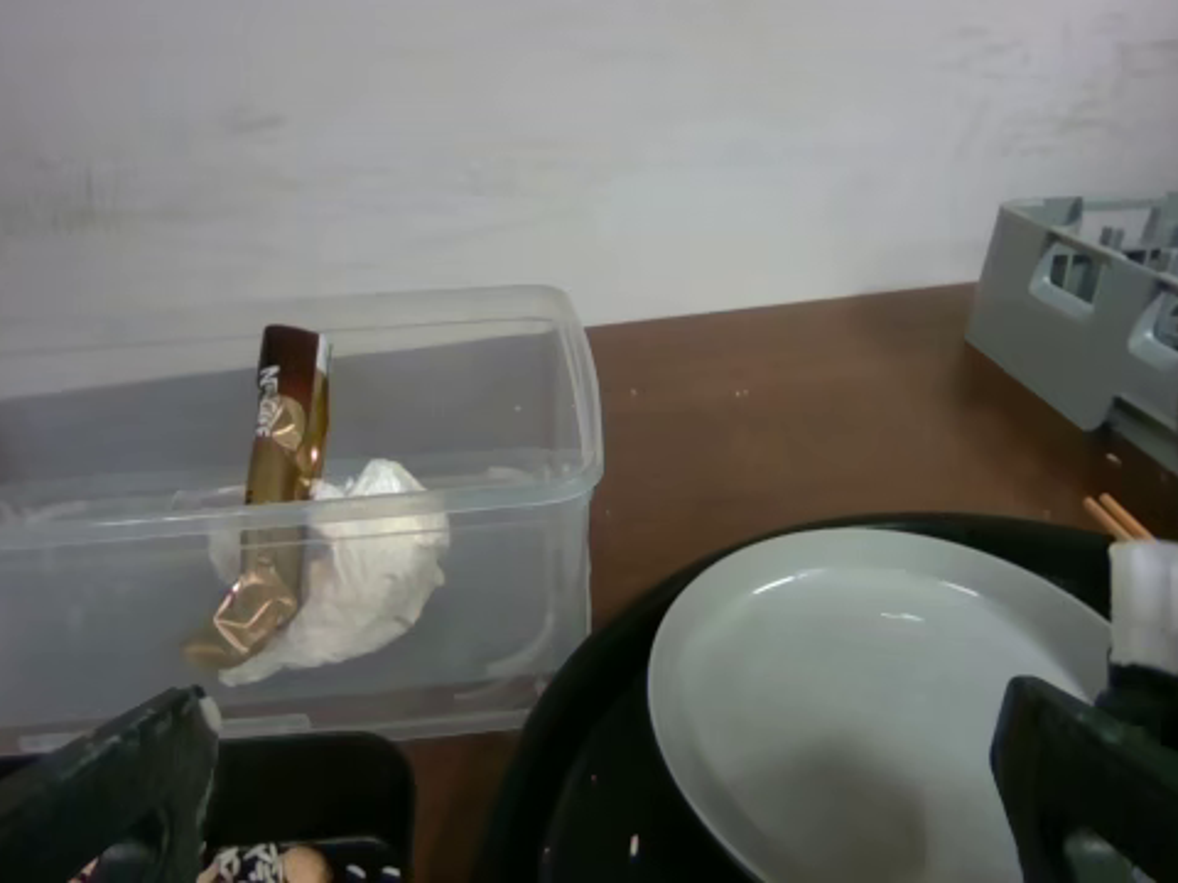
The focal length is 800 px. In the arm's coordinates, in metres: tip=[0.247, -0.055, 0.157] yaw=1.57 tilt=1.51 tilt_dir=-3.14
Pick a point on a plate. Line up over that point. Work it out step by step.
Plate: pixel (847, 638)
Where the gripper would land: below the image
Offset right in the image ≈ 0.095 m
Offset up in the image ≈ 0.181 m
Image right, in the arm's axes = (cos(yaw), sin(yaw)) = (cos(1.57), sin(1.57)) = (0.001, 1.000)
Image up, in the arm's axes = (-sin(yaw), cos(yaw)) = (-1.000, 0.001)
Move = offset right · image right + offset up · image up = 0.095 · (0.001, 1.000) + 0.181 · (-1.000, 0.001) = (-0.181, 0.095) m
Goal = tip + move = (0.247, -0.055) + (-0.181, 0.095) = (0.066, 0.040) m
Length of the move = √((-0.181)² + 0.095²) = 0.204 m
Lined up before moving (within 0.02 m)? 0.204 ≥ 0.02, so no
